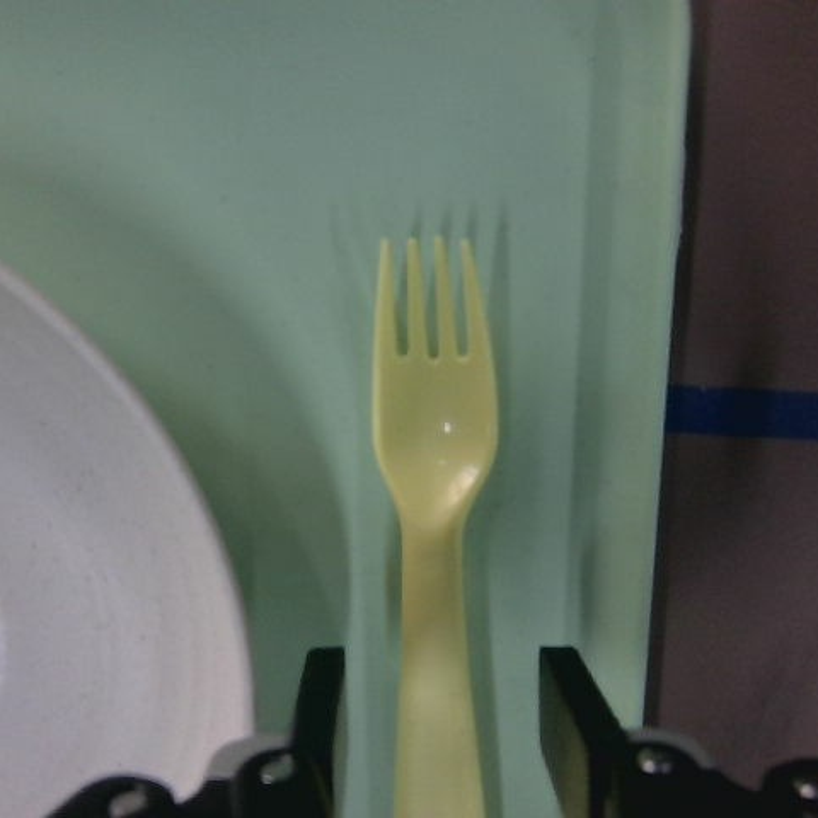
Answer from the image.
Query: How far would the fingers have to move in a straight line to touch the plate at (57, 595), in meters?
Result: 0.088 m
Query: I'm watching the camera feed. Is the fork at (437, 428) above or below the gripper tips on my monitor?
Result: Above
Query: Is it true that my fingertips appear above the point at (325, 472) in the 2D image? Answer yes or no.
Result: No
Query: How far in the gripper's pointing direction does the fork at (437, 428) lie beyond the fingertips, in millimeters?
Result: 11 mm
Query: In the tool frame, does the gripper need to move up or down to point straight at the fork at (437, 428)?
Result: Up
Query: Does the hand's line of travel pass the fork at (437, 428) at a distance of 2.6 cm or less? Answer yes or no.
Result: No
